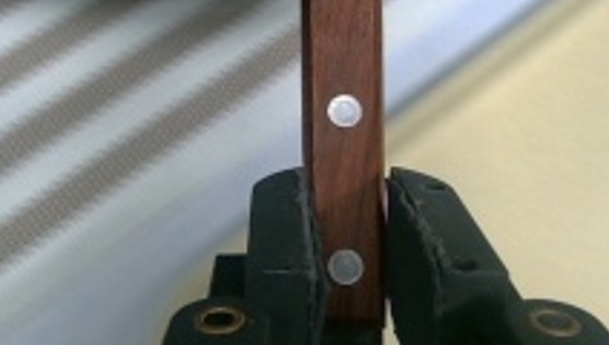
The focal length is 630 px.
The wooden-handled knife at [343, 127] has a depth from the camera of 9 centimeters.
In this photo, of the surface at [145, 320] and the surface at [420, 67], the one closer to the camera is the surface at [145, 320].
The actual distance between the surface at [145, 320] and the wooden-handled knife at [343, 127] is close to 10 centimeters.
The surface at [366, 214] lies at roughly 9 centimeters from the camera.
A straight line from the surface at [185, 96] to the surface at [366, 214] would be 11 centimeters long.
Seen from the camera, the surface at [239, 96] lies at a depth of 19 centimeters.
